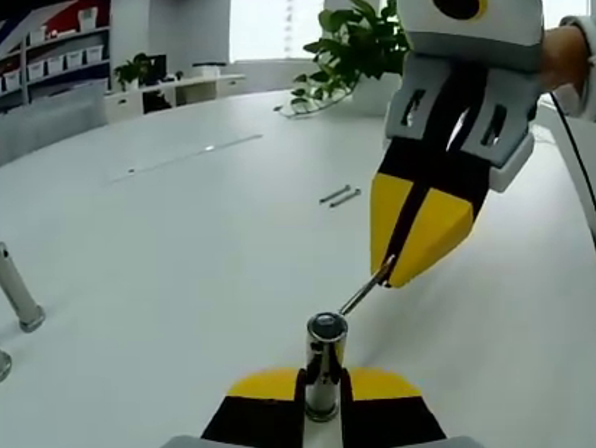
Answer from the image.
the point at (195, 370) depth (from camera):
14.6cm
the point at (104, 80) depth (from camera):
349.3cm
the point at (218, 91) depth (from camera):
286.9cm
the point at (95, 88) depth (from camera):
78.8cm
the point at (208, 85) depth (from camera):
292.1cm
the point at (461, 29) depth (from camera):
11.2cm
